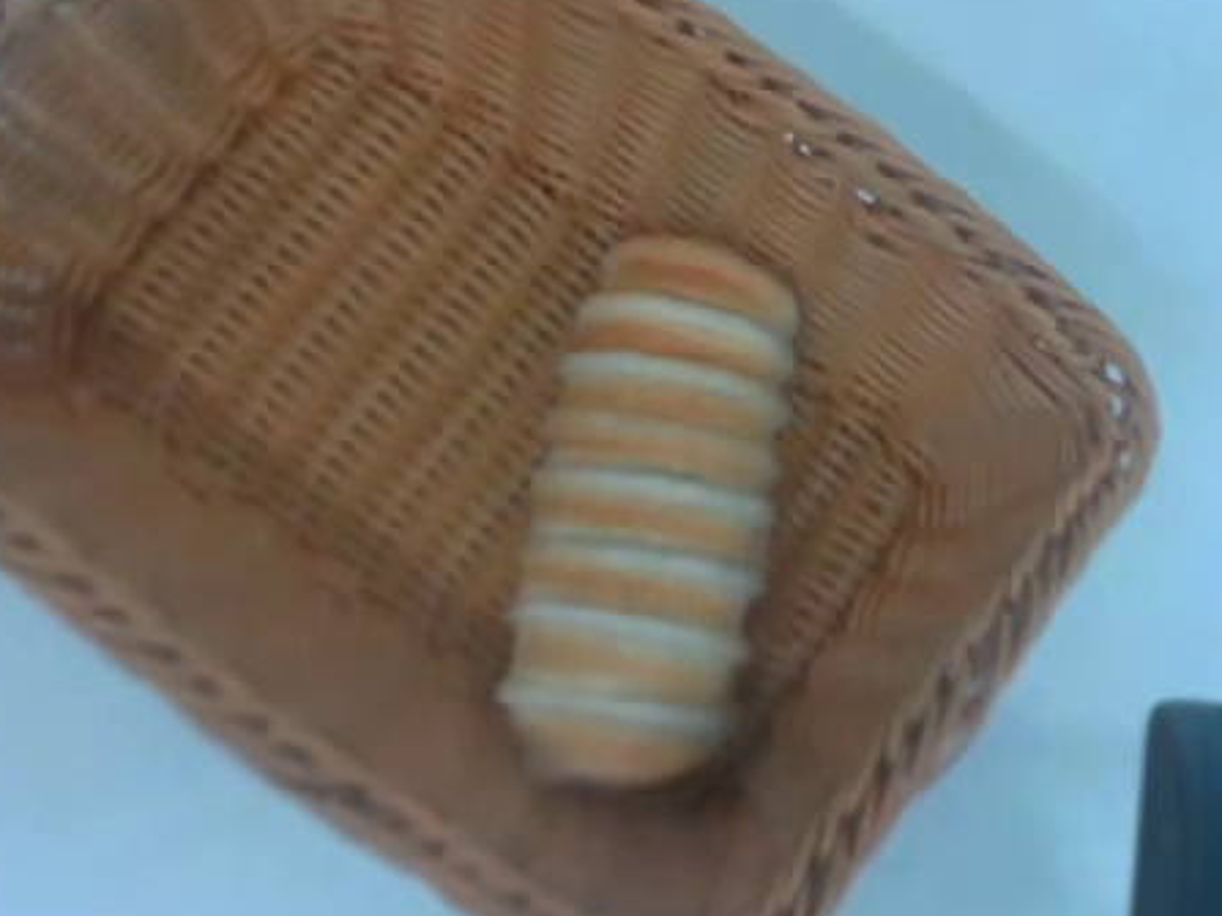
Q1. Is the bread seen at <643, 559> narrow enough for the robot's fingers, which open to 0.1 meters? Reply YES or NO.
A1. YES

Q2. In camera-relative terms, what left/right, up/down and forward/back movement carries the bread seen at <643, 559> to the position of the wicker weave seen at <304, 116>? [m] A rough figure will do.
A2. left by 0.10 / up by 0.12 / forward by 0.06

